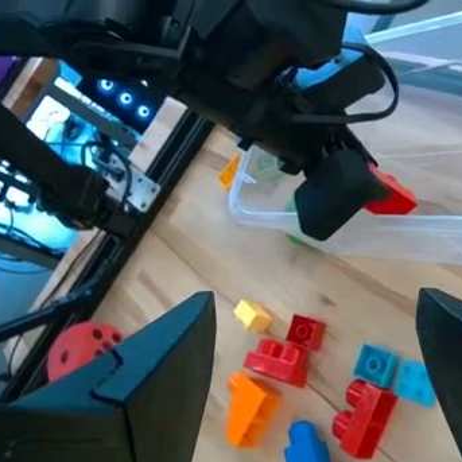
If the block @ (307, 455) were picked up and set down at the smooth white plastic bin @ (454, 143), it would have traveled across the image to the right.
Vertical direction in the photo, the smooth white plastic bin @ (454, 143) to the block @ (307, 455): down.
